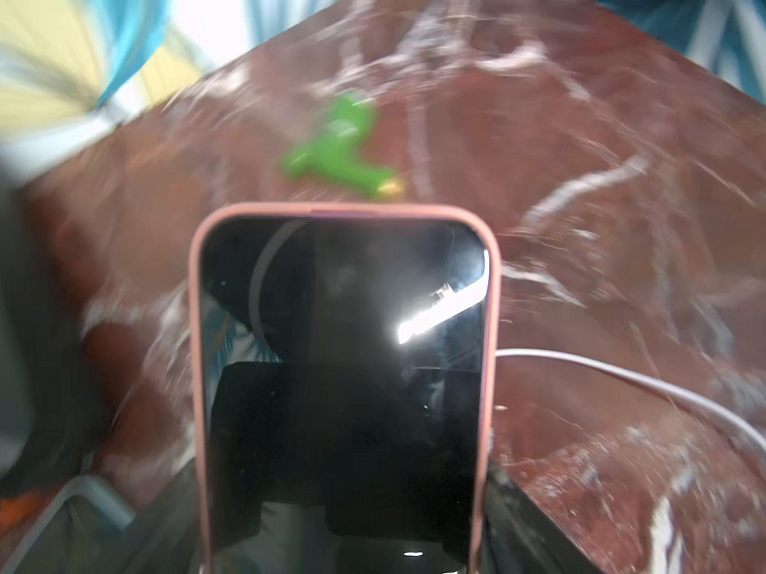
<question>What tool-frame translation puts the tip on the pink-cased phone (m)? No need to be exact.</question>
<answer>0.01 to the right, 0.07 up and 0.01 forward</answer>
